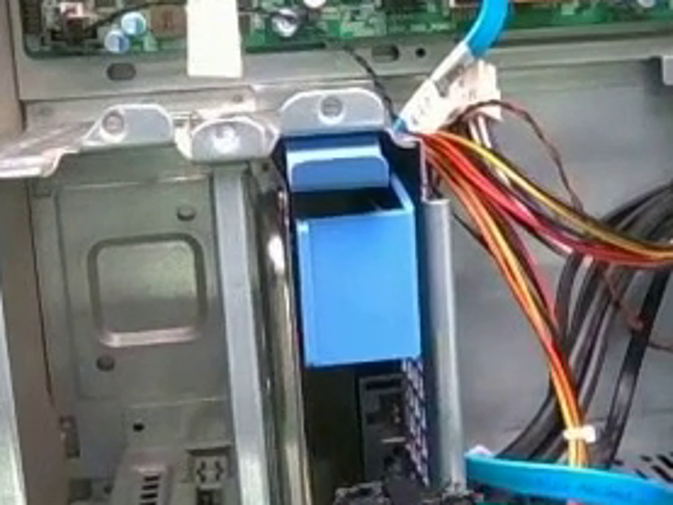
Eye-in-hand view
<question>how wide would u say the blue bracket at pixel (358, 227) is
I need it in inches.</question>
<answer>0.8 in</answer>
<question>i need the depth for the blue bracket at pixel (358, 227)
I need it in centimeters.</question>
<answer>16.8 cm</answer>
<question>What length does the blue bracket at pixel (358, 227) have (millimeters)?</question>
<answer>40 mm</answer>
